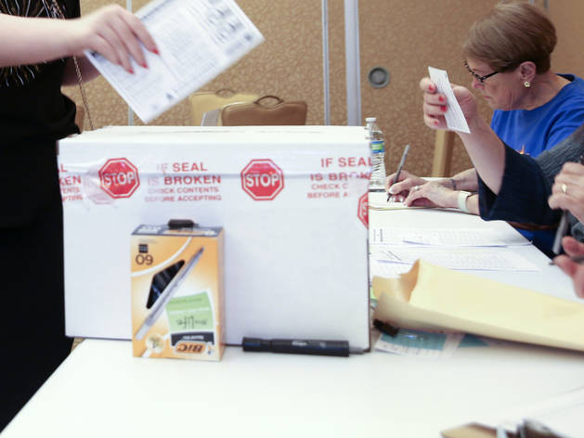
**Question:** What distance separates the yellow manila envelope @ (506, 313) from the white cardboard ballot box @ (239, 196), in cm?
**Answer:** Approximately 34.6 cm.

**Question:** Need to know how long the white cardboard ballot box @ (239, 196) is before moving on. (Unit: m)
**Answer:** Approximately 0.348 m.

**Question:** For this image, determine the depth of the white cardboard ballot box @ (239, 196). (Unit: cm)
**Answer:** Approximately 129.8 cm.

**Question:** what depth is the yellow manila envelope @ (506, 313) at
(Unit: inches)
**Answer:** Approximately 52.6 in.

